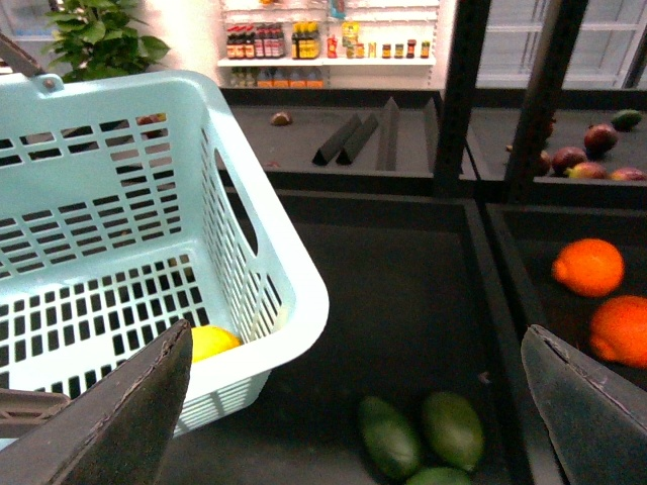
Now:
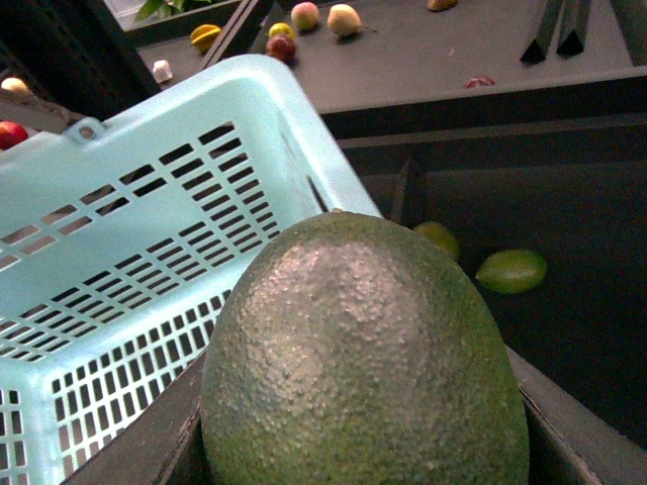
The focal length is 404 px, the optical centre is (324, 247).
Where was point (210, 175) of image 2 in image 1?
[136, 153]
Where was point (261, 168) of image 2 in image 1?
[178, 161]
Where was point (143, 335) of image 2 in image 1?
[22, 301]
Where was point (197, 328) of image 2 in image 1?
[84, 298]
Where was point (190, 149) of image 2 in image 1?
[127, 125]
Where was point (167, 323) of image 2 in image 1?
[51, 293]
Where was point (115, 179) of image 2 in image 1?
[57, 129]
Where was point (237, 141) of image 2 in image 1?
[165, 131]
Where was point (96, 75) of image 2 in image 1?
hidden
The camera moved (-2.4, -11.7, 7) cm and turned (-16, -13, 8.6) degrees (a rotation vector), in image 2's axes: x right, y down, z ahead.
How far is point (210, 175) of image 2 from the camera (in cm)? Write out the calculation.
In image 1: (136, 153)
Lens distortion: small
Without the rotation = (136, 153) rotated by (16, 13, -8.6) degrees = (206, 61)
Parallax in y = 61 - 175 = -114 px
Pixels from centre = 61 - 247 = -186 px
Depth = (focal length * move down - pixels from centre * move ahead) / parallax = (404 * (-11.7) - (-186) * 7) / (-114) = (-4726.8 - (-1302)) / (-114) = -3424.8 / (-114) = 30.0 cm
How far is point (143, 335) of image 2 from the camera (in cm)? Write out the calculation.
In image 1: (22, 301)
Lens distortion: small
Without the rotation = (22, 301) rotated by (16, 13, -8.6) degrees = (150, 220)
Parallax in y = 220 - 335 = -115 px
Pixels from centre = 220 - 247 = -27 px
Depth = (focal length * move down - pixels from centre * move ahead) / parallax = (404 * (-11.7) - (-27) * 7) / (-115) = (-4726.8 - (-189)) / (-115) = -4537.8 / (-115) = 39.5 cm
